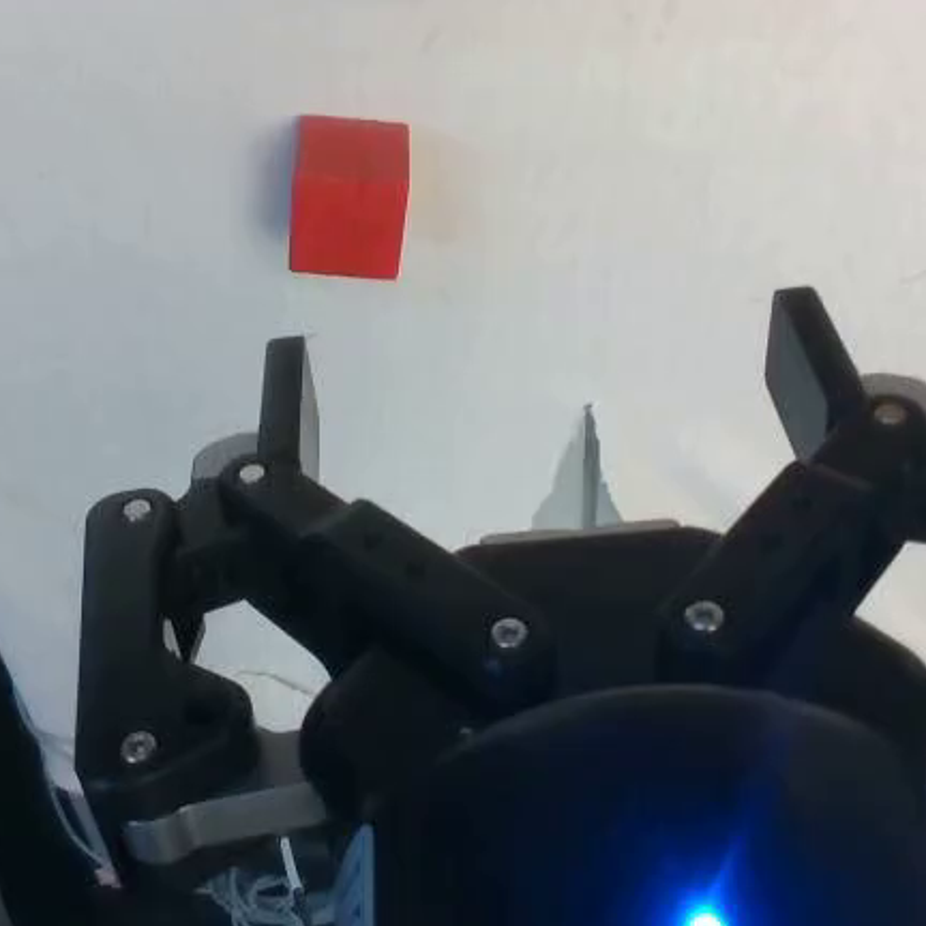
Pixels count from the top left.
How wide do my fingers need to spread to hold the red cube at x=346, y=196? Tell me briefly.

Just about 1.9in.

What distance is the white cloth at x=719, y=151 from the camera at? Answer in a sentence.

The white cloth at x=719, y=151 sits about 23.0in away.

